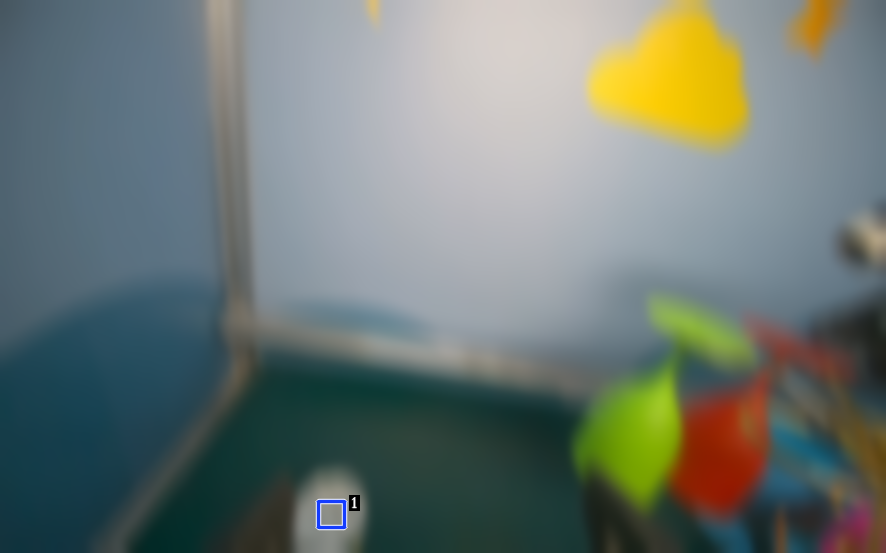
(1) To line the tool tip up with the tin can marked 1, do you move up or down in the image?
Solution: Down.
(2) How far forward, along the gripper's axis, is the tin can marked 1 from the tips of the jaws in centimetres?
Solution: 13.2 centimetres.
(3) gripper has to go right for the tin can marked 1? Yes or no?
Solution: No.
